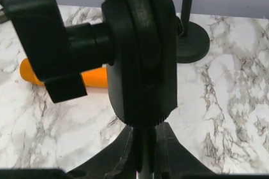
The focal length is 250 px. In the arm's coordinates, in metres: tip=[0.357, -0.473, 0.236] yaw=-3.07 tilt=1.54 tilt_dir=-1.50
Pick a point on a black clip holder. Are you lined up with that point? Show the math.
Black clip holder: at (139, 50)
Going straight down, the gripper lands at: (149, 128)
Gap right in the image: about -0.001 m
Gap up in the image: about -0.017 m (measured in the arm's xy plane; from this camera angle, the point appears above the landing spot)
Image right, in the arm's axes = (cos(yaw), sin(yaw)) = (cos(-3.07), sin(-3.07)) = (-0.997, -0.072)
Image up, in the arm's axes = (-sin(yaw), cos(yaw)) = (0.072, -0.997)
Move = gap right * image right + gap up * image up = -0.001 * (-0.997, -0.072) + (-0.017) * (0.072, -0.997) = (0.000, 0.017) m
Target = tip + move = (0.357, -0.473) + (0.000, 0.017) = (0.357, -0.456) m
Distance to move = sqrt(0.000^2 + 0.017^2) = 0.017 m
Lined up (within 0.02 m)? 0.017 < 0.02, so yes
